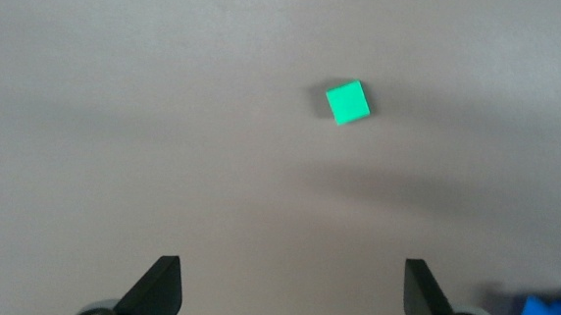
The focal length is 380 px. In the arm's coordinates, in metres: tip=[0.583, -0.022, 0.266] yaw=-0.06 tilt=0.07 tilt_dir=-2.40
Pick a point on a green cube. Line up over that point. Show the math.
Green cube: pixel (347, 99)
Spot straight below the gripper: (318, 165)
Offset right in the picture ≈ 0.031 m
Offset up in the picture ≈ 0.071 m
Picture right, in the arm's axes = (cos(yaw), sin(yaw)) = (cos(-0.06), sin(-0.06)) = (0.998, -0.060)
Picture up, in the arm's axes = (-sin(yaw), cos(yaw)) = (0.060, 0.998)
Move = offset right × picture right + offset up × picture up = 0.031 × (0.998, -0.060) + 0.071 × (0.060, 0.998) = (0.035, 0.069) m
Target = tip + move = (0.583, -0.022) + (0.035, 0.069) = (0.618, 0.047) m
Distance to move = √(0.035² + 0.069²) = 0.077 m
Lined up already (within 0.02 m)? 0.077 ≥ 0.02, so no
